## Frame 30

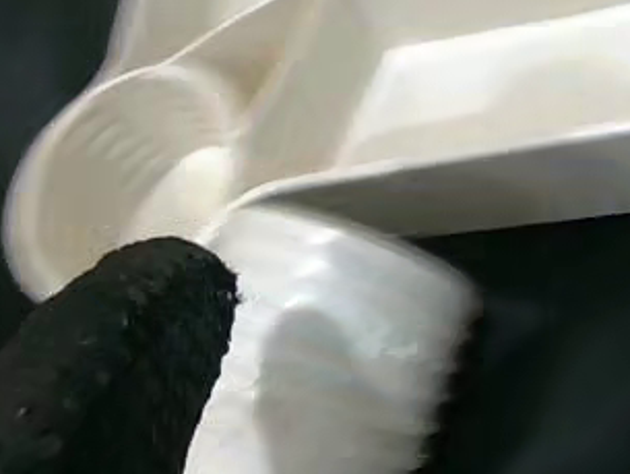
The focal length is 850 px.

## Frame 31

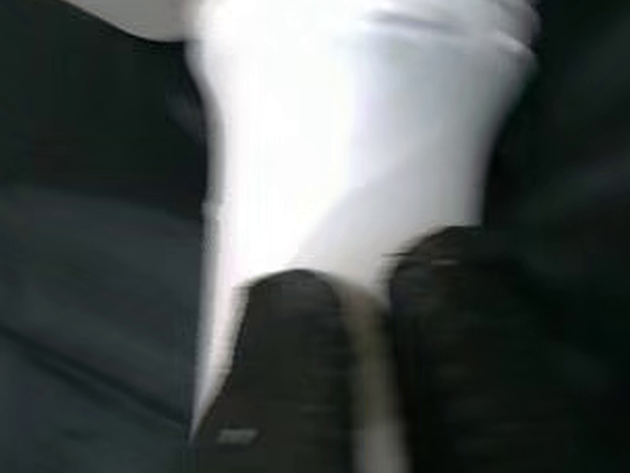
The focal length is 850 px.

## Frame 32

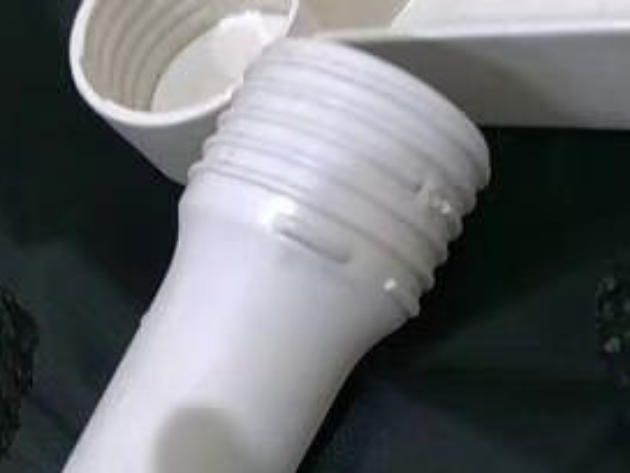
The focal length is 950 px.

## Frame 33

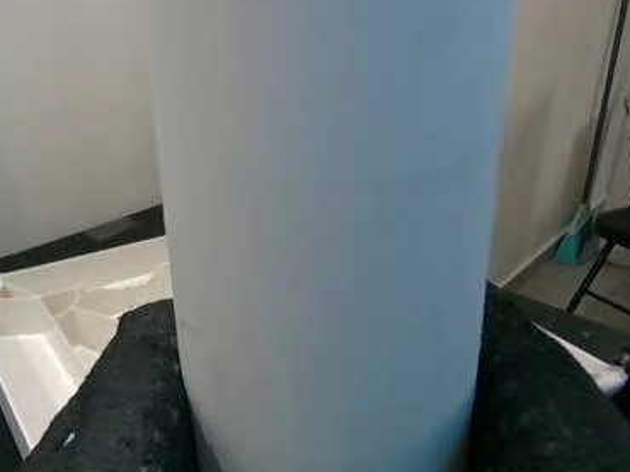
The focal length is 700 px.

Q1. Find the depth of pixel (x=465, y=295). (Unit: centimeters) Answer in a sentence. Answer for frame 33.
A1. Pixel (x=465, y=295) appears at a camera distance of 6.4cm.

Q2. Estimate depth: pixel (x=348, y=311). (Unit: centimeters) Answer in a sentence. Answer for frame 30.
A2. From where the picture was taken, pixel (x=348, y=311) is about 13.8cm away.

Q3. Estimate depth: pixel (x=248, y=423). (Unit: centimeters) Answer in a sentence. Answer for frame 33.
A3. From the lens, pixel (x=248, y=423) is about 6.5cm away.

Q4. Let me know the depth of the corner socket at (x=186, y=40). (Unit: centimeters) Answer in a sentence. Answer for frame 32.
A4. The estimated depth of the corner socket at (x=186, y=40) from the camera is 26.0cm.

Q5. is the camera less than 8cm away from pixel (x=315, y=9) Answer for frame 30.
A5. no

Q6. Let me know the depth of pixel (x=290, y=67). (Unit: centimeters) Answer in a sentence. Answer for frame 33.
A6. Along the camera's viewing axis, pixel (x=290, y=67) is 5.6cm out.

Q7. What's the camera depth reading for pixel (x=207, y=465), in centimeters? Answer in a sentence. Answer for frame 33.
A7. In camera coordinates, pixel (x=207, y=465) has a depth of 7.0cm.

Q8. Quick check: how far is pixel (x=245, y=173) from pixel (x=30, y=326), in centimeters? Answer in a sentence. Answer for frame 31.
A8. The segment joining pixel (x=245, y=173) and pixel (x=30, y=326) has a length of 7.4cm.

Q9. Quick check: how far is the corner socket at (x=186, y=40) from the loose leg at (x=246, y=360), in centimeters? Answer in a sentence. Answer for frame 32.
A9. The estimated distance from the loose leg at (x=246, y=360) to the corner socket at (x=186, y=40) is 11.5cm.

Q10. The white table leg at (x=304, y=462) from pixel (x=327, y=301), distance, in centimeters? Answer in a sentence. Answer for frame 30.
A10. The distance of the white table leg at (x=304, y=462) from pixel (x=327, y=301) is about 2.6cm.

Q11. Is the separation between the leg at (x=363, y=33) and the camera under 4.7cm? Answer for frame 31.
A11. no

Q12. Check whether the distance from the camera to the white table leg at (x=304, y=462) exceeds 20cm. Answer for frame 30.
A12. no

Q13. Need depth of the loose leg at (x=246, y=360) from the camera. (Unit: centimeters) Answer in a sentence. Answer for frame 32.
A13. The estimated depth of the loose leg at (x=246, y=360) from the camera is 17.9cm.

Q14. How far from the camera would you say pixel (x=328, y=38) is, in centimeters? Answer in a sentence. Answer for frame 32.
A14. Pixel (x=328, y=38) appears at a camera distance of 19.4cm.

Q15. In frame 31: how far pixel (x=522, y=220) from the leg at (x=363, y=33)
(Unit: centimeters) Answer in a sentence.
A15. The real-world distance between pixel (x=522, y=220) and the leg at (x=363, y=33) is approximately 3.9cm.

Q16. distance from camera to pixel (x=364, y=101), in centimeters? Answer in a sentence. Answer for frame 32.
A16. Seen from the camera, pixel (x=364, y=101) lies at a depth of 17.9cm.

